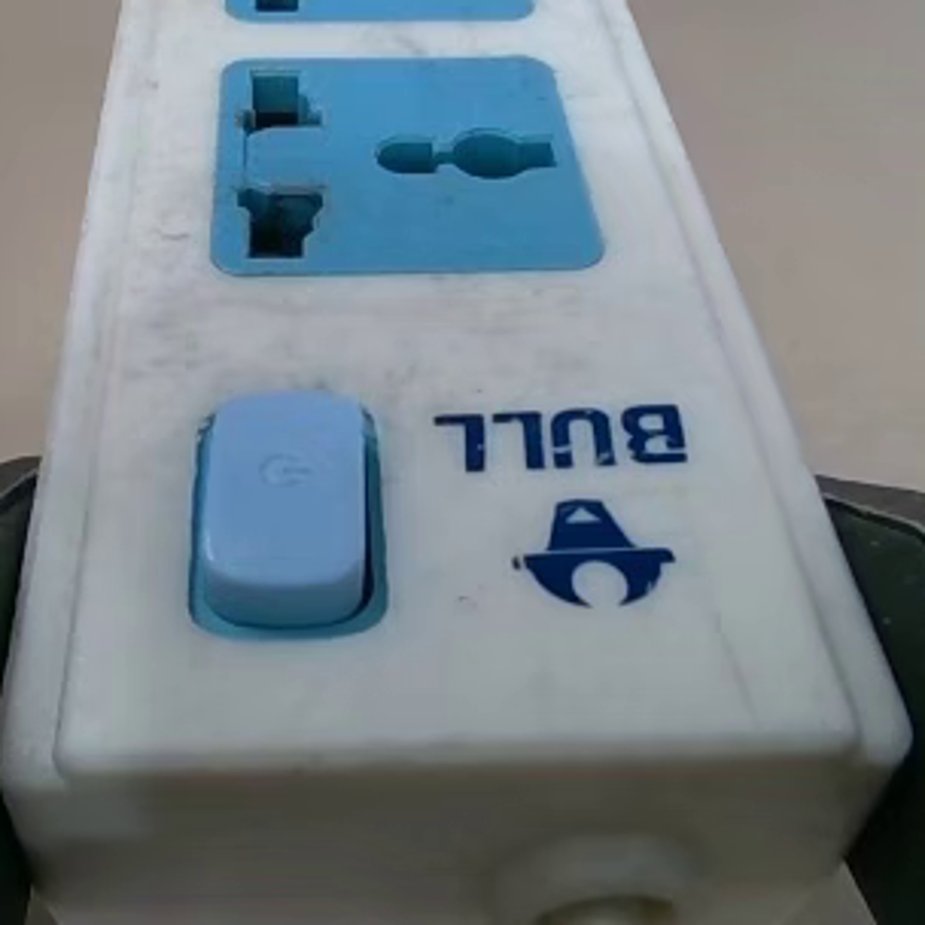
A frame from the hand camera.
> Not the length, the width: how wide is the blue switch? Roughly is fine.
1cm
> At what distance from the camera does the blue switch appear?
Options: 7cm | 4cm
7cm
